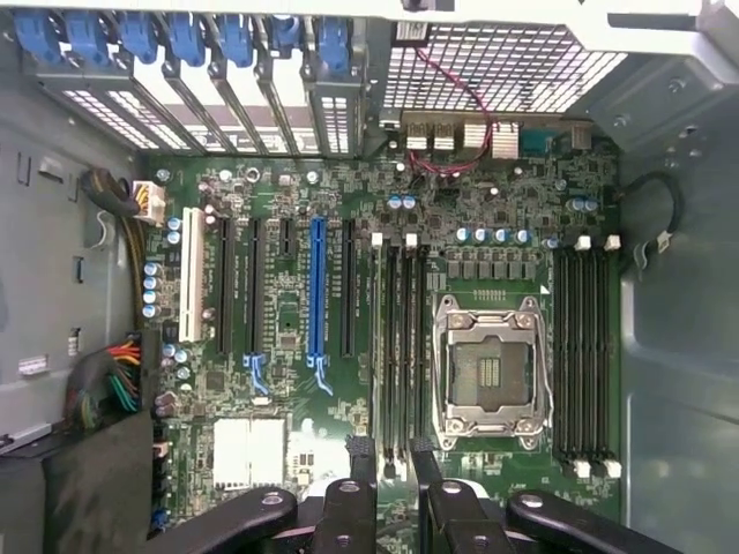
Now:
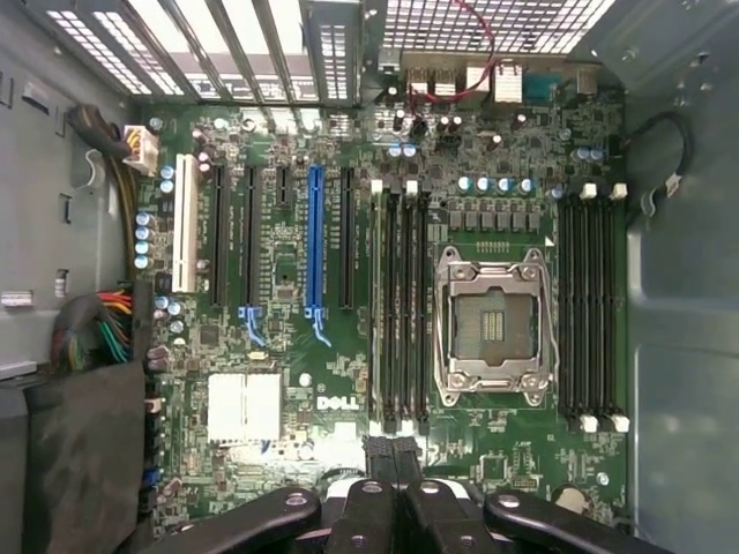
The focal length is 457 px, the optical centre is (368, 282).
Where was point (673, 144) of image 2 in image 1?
[664, 202]
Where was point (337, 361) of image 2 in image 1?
[339, 406]
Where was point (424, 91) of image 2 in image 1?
[423, 145]
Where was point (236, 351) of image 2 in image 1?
[240, 397]
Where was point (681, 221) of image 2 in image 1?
[672, 277]
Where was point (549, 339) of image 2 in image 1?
[543, 386]
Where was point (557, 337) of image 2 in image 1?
[551, 383]
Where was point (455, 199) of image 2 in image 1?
[453, 248]
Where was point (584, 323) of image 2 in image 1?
[578, 370]
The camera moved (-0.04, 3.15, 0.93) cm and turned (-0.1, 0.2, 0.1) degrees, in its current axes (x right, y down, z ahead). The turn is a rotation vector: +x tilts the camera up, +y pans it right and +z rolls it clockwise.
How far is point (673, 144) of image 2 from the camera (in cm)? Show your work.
Same point in image 1: (664, 202)
Lens distortion: small
With the camera's turn undone = (664, 202) rotated by (0.1, -0.2, -0.1) degrees = (662, 201)
Disparity in y = 201 - 144 = 57 px
Pixels from centre = 201 - 282 = -81 px
Depth = (focal length · move down - pixels from centre · move ahead) / disparity = (457 · 3.15 - (-81) · 0.93) / 57 = (1439.55 - (-75.33)) / 57 = 1514.88 / 57 = 26.6 cm
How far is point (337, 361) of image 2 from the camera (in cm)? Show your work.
Same point in image 1: (339, 406)
Lens distortion: small
With the camera's turn undone = (339, 406) rotated by (0.1, -0.2, -0.1) degrees = (338, 405)
Disparity in y = 405 - 361 = 44 px
Pixels from centre = 405 - 282 = 123 px
Depth = (focal length · move down - pixels from centre · move ahead) / disparity = (457 · 3.15 - 123 · 0.93) / 44 = (1439.55 - 114.39) / 44 = 1325.16 / 44 = 30.1 cm
